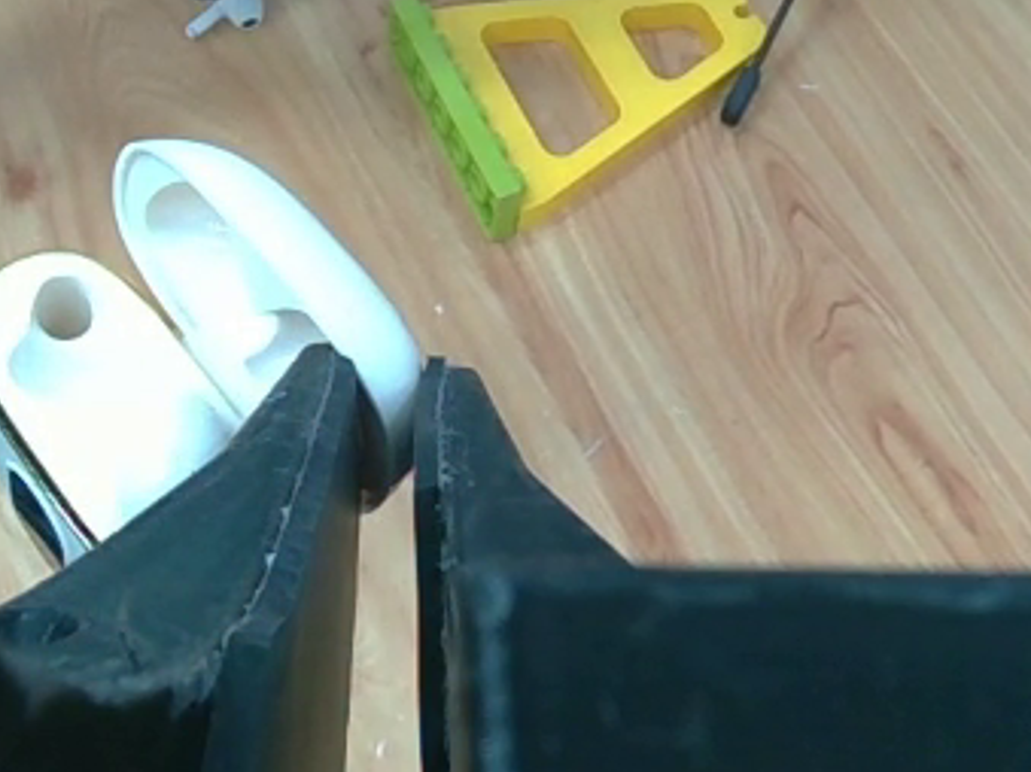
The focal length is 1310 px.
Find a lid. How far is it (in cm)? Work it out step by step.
Position in the image: (263, 290)
Edges: (201, 364), (339, 240)
Apparent span = sqrt((339 - 201)**2 + (364 - 240)**2) = 186 px
True span ~ 2.2 cm
Distance from the camera = focal length * true span / apparent span = 1310 * 2.2 / 186 = 15.5 cm
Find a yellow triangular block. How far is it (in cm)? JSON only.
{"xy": [594, 22], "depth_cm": 50.7}
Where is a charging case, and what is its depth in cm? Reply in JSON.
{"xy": [120, 390], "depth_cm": 14.7}
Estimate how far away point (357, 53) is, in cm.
51.4
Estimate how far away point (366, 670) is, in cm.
39.9
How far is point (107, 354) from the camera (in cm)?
14.9
